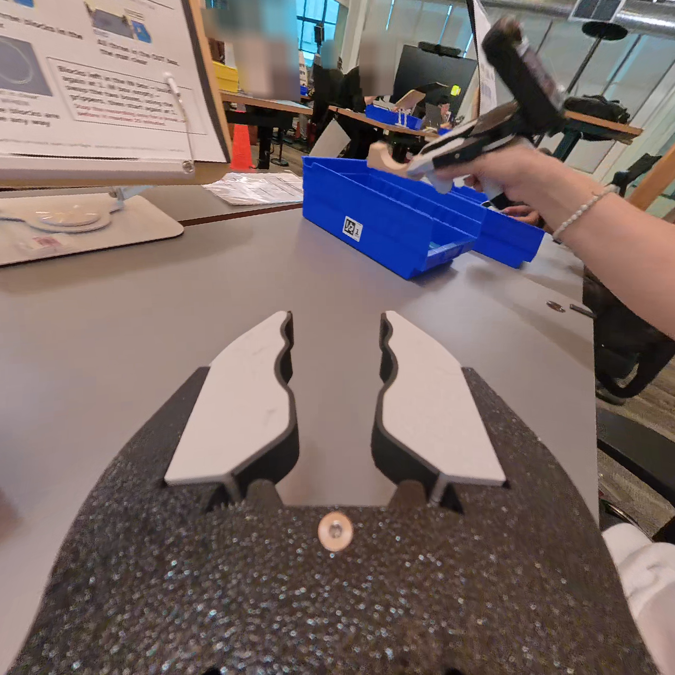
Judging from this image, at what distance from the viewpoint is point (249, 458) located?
0.065 meters

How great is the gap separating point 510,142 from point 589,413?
0.333m

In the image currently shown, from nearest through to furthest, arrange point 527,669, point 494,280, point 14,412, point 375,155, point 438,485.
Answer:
point 527,669 < point 438,485 < point 14,412 < point 375,155 < point 494,280

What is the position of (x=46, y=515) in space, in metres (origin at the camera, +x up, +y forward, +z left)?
(-0.098, 0.156, 0.160)

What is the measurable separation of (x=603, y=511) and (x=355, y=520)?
1.420 ft

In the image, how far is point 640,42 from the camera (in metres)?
4.194

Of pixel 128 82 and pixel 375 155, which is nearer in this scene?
pixel 128 82

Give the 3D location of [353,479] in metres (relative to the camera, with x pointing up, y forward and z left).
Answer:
(-0.104, 0.207, -0.011)

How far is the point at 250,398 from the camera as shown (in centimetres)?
8.0

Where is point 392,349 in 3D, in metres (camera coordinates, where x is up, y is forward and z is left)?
(-0.004, 0.099, -0.019)

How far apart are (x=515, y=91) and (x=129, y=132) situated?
0.410 metres

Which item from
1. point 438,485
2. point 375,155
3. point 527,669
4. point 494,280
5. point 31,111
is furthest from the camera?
point 494,280

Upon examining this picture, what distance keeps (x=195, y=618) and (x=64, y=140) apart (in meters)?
0.376

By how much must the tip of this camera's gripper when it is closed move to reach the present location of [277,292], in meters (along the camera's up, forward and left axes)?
(0.047, 0.216, 0.076)

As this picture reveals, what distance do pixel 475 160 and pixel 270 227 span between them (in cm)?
32.8

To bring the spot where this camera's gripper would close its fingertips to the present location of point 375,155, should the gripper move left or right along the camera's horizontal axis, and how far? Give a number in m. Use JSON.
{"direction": "right", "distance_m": 0.062}

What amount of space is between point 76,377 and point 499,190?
509 millimetres

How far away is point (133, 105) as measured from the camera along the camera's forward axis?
288mm

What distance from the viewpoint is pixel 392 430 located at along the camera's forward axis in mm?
72

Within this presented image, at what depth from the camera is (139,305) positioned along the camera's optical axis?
0.289 meters

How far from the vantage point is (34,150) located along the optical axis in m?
0.239

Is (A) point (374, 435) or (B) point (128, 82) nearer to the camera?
(A) point (374, 435)

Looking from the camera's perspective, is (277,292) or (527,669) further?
(277,292)

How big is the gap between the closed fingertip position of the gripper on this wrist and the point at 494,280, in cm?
51.5

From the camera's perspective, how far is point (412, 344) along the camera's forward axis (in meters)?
0.102

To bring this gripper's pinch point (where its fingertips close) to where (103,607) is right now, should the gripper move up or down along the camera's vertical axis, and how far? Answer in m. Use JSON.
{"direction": "down", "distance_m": 0.050}

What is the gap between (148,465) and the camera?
0.207 ft
